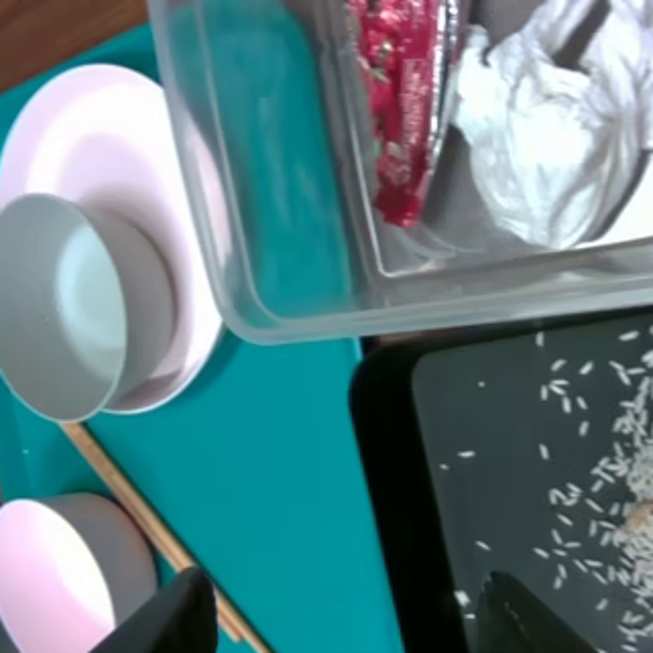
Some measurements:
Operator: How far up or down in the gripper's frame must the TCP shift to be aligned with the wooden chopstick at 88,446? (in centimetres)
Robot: down 14.8 centimetres
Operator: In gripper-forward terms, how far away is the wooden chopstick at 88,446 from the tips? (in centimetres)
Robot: 28.1 centimetres
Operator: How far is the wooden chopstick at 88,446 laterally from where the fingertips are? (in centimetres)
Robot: left 16.1 centimetres
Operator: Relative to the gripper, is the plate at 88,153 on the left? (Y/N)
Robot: Y
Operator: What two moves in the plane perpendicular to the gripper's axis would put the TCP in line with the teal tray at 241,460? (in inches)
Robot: left 2.2 inches; down 5.0 inches
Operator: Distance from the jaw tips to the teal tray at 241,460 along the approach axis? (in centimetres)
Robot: 23.5 centimetres
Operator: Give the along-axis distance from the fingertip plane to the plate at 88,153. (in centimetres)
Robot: 31.7 centimetres
